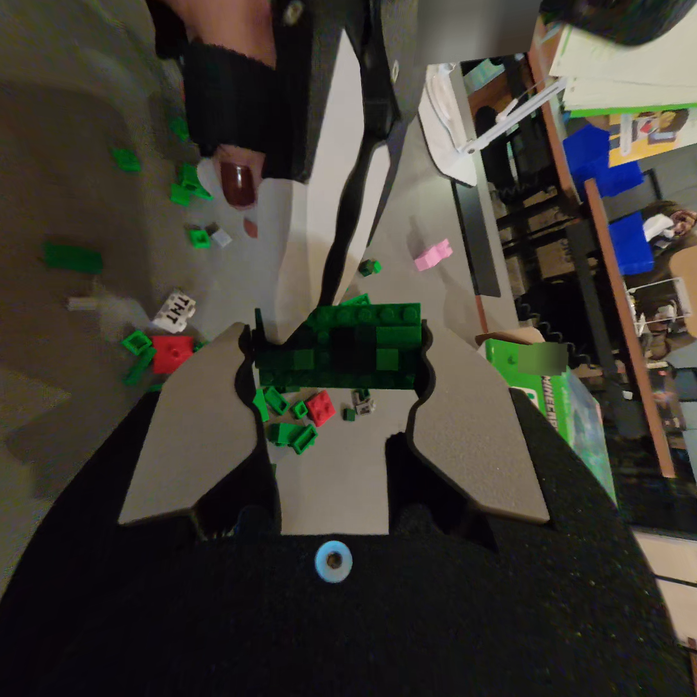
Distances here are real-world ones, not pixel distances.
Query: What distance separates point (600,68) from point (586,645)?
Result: roughly 16.9 in
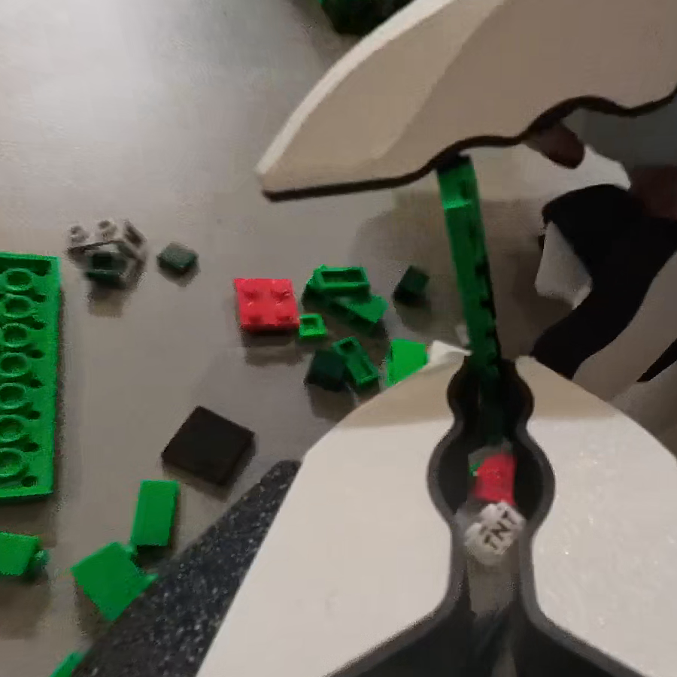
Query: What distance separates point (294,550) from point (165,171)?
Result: roughly 6.4 in
